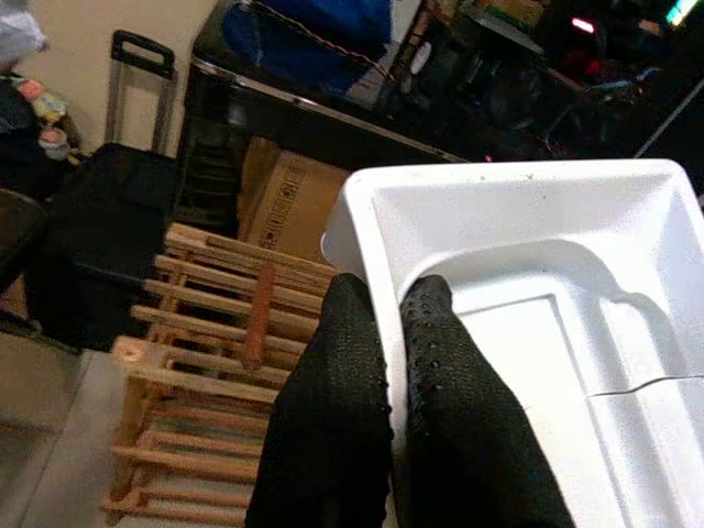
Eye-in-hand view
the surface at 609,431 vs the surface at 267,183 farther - The surface at 267,183.
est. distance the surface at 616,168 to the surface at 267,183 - 58 centimeters.
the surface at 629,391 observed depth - 12 centimeters.
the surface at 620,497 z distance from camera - 11 centimeters.
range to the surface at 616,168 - 11 centimeters.
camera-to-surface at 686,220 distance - 11 centimeters.
